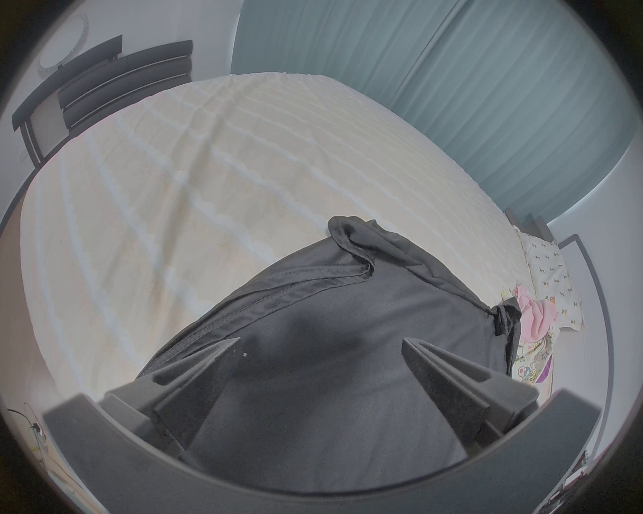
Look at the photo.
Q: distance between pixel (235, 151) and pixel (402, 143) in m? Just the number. 0.55
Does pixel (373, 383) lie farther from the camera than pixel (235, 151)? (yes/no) No
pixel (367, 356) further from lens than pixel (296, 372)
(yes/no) Yes
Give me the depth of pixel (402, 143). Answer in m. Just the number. 0.50
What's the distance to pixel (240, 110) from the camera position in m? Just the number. 0.28
